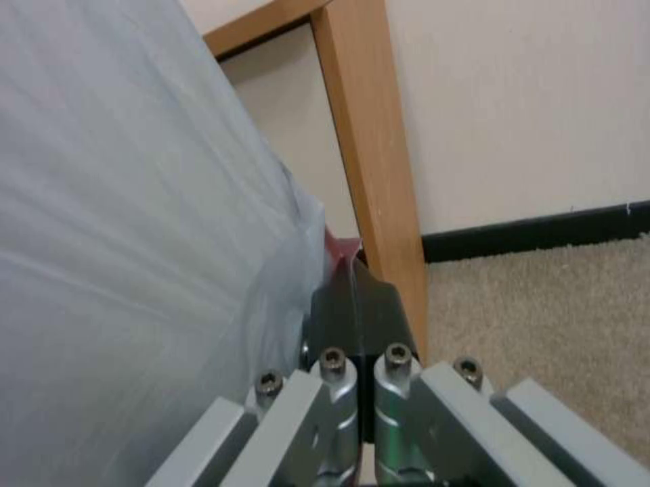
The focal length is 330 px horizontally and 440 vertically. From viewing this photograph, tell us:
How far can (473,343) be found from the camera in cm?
57.6

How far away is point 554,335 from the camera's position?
1.781 feet

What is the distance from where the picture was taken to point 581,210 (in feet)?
2.079

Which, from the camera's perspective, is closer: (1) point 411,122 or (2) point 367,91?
(2) point 367,91

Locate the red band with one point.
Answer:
(338, 245)

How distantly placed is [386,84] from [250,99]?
233 millimetres

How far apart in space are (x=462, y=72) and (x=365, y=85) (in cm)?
33.2

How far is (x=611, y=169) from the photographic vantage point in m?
0.589

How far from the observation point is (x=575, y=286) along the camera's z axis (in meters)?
0.593

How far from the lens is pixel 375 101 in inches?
14.11

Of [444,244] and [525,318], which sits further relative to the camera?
[444,244]

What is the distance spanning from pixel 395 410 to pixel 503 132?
0.622 metres

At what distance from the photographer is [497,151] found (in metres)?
0.615

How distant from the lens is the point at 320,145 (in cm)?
28.4

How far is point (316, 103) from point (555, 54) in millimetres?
481

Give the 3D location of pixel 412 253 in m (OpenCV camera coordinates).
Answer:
(0.135, 0.009, 0.520)

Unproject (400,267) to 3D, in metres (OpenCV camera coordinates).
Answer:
(0.093, 0.020, 0.412)

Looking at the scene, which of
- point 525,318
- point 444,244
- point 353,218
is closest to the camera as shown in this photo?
point 353,218
